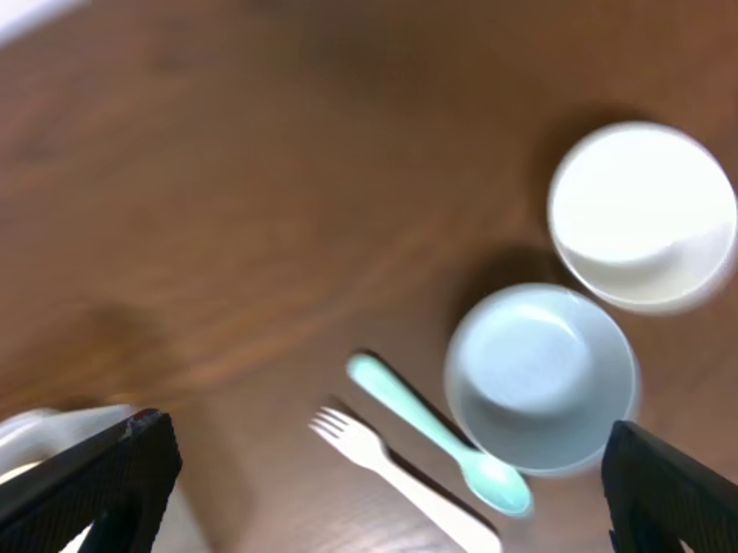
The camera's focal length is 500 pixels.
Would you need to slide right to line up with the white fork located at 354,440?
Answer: No.
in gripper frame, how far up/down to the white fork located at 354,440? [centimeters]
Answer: Down: 19.3 cm.
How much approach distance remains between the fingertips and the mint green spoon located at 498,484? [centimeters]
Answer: 18.8 cm.
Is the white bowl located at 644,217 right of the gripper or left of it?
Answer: Right.
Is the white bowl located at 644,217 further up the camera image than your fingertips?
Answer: Yes.
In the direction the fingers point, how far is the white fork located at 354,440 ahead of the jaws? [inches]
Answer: 8.3 in.
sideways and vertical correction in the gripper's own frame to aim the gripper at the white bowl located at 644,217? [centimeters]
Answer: Right: 19.2 cm and down: 4.3 cm.
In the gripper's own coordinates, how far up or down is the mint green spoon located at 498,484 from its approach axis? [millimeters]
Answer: Down: 211 mm.
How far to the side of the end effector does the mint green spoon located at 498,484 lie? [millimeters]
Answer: Right: 81 mm.
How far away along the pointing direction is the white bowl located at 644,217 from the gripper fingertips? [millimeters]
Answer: 282 mm.
